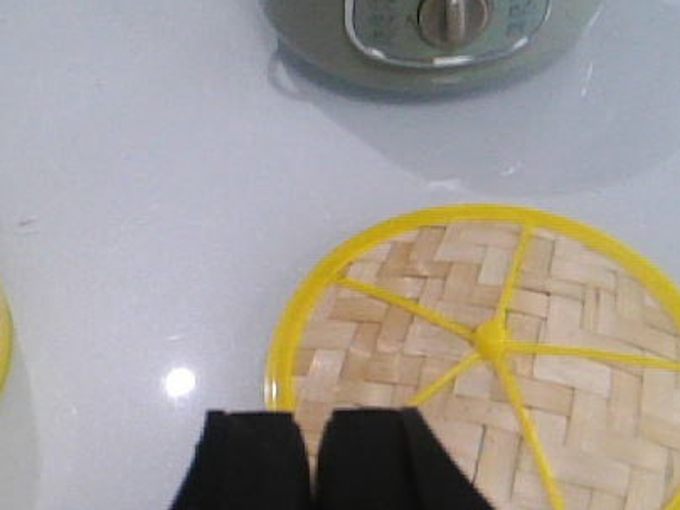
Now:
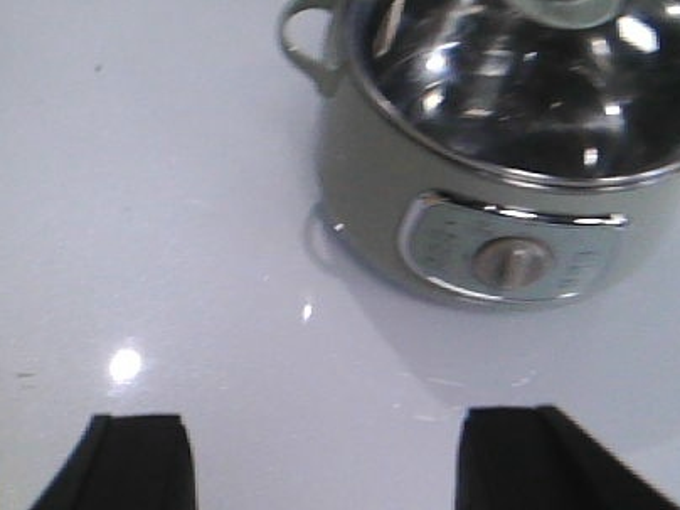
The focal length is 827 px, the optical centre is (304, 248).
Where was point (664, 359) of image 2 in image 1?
[628, 105]
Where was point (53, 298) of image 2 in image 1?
[41, 167]
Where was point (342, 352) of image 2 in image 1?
[320, 158]
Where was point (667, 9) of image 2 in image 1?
out of view
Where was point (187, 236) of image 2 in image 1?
[158, 97]
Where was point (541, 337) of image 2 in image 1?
[507, 111]
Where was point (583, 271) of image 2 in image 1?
[523, 14]
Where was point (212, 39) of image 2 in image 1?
out of view
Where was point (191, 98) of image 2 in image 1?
out of view
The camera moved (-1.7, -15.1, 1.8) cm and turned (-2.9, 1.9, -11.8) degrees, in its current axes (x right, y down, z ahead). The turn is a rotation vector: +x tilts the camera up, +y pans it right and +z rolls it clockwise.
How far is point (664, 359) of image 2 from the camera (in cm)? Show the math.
Same point in image 1: (628, 105)
Lens distortion: small
Without the rotation = (628, 105) rotated by (2.9, -1.9, 11.8) degrees = (626, 130)
Parallax in y = 130 - 359 = -229 px
Pixels from centre = 130 - 248 = -118 px
Depth = (focal length × move down - pixels from centre × move ahead) / parallax = (827 × (-15.1) - (-118) × 1.8) / (-229) = (-12487.7 - (-212.4)) / (-229) = -12275.3 / (-229) = 53.6 cm
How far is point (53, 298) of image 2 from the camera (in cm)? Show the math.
Same point in image 1: (41, 167)
Lens distortion: small
Without the rotation = (41, 167) rotated by (2.9, -1.9, 11.8) degrees = (35, 68)
Parallax in y = 68 - 298 = -230 px
Pixels from centre = 68 - 248 = -180 px
Depth = (focal length × move down - pixels from centre × move ahead) / parallax = (827 × (-15.1) - (-180) × 1.8) / (-230) = (-12487.7 - (-324)) / (-230) = -12163.7 / (-230) = 52.9 cm
